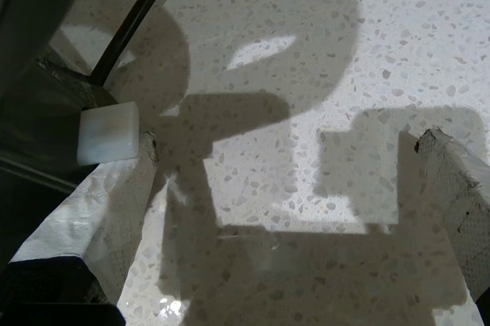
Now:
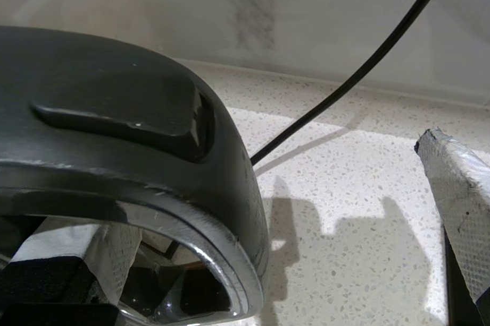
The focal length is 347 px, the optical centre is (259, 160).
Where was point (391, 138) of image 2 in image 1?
out of view
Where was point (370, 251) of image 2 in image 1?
[454, 26]
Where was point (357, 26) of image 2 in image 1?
out of view
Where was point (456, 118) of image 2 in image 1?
out of view
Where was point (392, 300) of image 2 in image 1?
out of view
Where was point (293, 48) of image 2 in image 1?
out of view
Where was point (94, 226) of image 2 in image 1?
on the gripper
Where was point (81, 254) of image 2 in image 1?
on the gripper
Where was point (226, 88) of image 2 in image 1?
out of view
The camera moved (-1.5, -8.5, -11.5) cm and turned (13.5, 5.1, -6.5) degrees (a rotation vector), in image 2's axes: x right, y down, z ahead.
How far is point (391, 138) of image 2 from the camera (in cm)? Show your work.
Match in image 1: out of view, so can't triangulate
Estimated depth ~ 33.6 cm
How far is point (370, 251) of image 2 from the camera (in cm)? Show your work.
Match in image 1: (454, 26)
Lens distortion: small
With the camera's turn undone = (454, 26) rotated by (-13.5, -5.1, 6.5) degrees = (415, 136)
Disparity in y = 136 - 251 = -115 px
Pixels from centre = 136 - 160 = -24 px
Depth = (focal length * move down - pixels from centre * move ahead) / disparity = (347 * (-8.5) - (-24) * (-11.5)) / (-115) = (-2949.5 - 276) / (-115) = -3225.5 / (-115) = 28.0 cm
